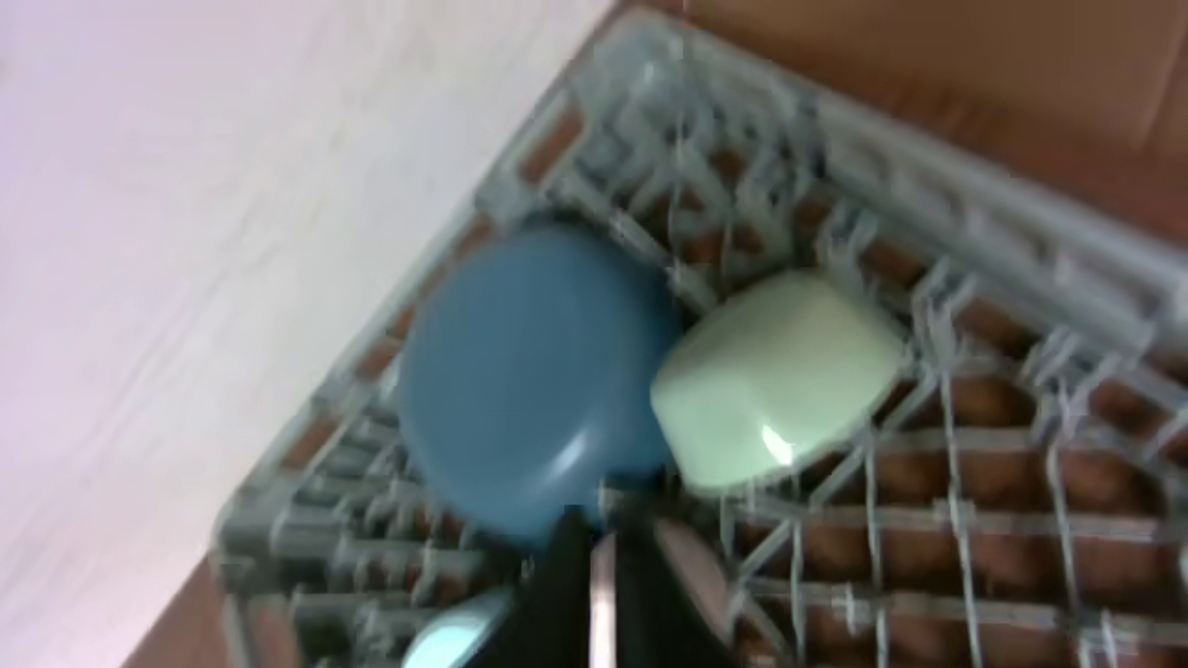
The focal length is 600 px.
Input: What distance is there between the rack at 968,539 and the plate at 531,379 in centimeters? Just the number.
Output: 22.7
Input: How wide does the hand have to open to take the pale green bowl at 780,379 in centimeters? Just the number.
Output: 11.3
Input: In the real world, how wide is the plate at 531,379 in centimeters? Just the number.
Output: 18.1
Input: Find the depth of the plate at 531,379. Measure in centimeters. Just the number.
Output: 32.7
Input: Tell me the distance from the viewpoint to the pale green bowl at 780,379. Measure in centimeters. Just the number.
Output: 25.6
